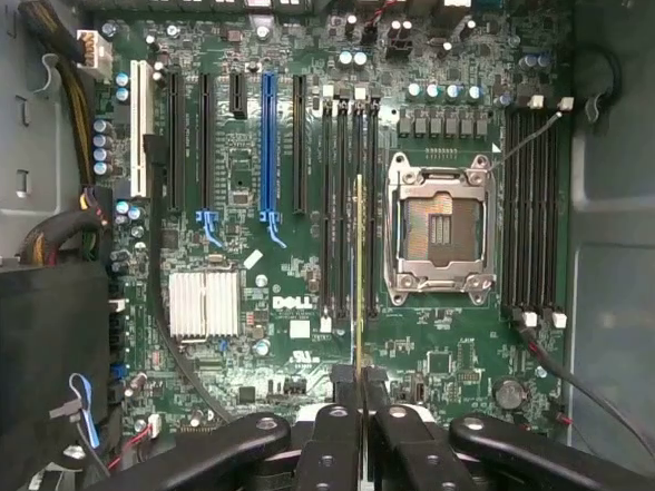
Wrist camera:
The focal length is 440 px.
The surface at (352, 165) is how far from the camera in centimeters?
29.4 centimeters

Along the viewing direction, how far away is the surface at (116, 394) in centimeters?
28.8 centimeters

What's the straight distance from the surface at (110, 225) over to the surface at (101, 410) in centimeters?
11.6 centimeters

